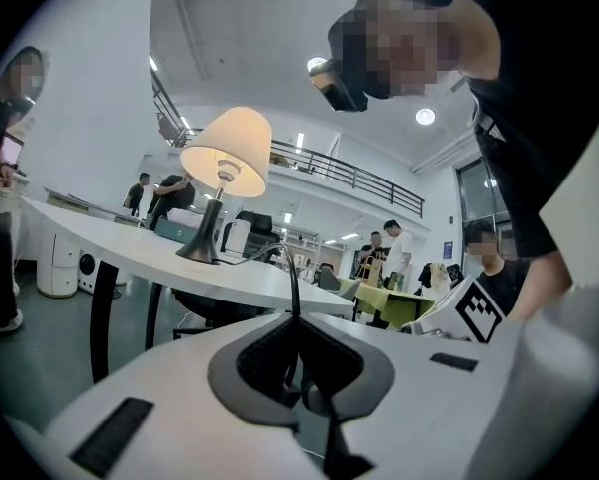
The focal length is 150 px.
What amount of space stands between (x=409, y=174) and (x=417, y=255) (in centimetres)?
264.3

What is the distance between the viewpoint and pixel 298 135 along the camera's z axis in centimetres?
389.4

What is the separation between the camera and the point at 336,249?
4.531 meters

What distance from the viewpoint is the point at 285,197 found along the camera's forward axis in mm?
3667

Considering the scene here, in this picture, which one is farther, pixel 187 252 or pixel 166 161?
pixel 166 161

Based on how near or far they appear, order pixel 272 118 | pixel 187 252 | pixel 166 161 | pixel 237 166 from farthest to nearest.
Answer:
pixel 272 118
pixel 166 161
pixel 237 166
pixel 187 252

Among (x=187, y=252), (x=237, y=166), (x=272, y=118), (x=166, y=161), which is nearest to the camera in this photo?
(x=187, y=252)

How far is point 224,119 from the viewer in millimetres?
239

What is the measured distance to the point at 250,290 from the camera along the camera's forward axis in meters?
0.165

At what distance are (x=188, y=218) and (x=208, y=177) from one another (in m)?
0.327

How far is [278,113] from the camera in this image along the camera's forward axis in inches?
140.64

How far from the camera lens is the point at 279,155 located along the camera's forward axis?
11.673 feet

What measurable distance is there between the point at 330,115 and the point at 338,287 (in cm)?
452.8

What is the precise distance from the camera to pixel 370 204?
11.650 feet

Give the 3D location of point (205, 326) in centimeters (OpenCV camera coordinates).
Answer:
(-81.6, 76.1, 106.3)

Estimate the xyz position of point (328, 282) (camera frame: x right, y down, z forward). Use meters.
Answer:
(0.334, 0.487, 1.685)

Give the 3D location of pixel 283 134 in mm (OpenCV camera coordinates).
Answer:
(-444, -3123, 3888)

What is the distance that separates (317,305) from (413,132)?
5754mm

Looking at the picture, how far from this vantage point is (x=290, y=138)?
394.0cm

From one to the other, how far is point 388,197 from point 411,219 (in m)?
0.896

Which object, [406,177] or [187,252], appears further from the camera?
[406,177]

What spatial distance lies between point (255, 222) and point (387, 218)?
3.588 metres
